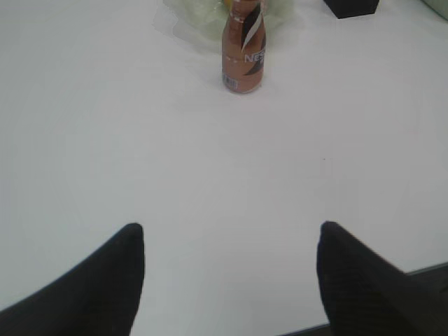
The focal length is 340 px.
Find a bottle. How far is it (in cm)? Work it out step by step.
Location: (245, 31)
Edge pixels: (222, 46), (264, 46)
Span in the image = 264 - 222 = 42 px
Real span ≈ 5.4 cm
Distance from the camera = focal length * real span / span in the image = 340 * 5.4 / 42 = 43.7 cm
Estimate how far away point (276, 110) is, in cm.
47.5
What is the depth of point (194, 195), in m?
0.396
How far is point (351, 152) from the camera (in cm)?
43.3
